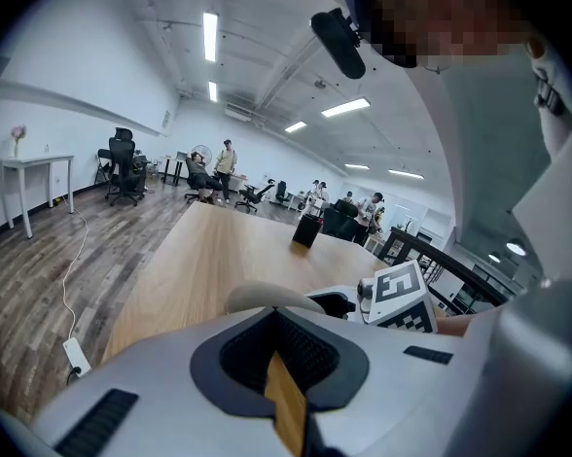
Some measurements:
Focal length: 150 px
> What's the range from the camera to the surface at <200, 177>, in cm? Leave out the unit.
274.1
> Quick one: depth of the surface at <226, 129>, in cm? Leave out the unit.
499.2
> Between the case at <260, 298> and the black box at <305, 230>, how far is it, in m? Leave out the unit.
0.453
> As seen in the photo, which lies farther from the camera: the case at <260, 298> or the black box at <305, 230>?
black box
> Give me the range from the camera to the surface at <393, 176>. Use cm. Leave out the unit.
529.0
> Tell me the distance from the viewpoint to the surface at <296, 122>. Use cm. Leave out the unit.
540.6
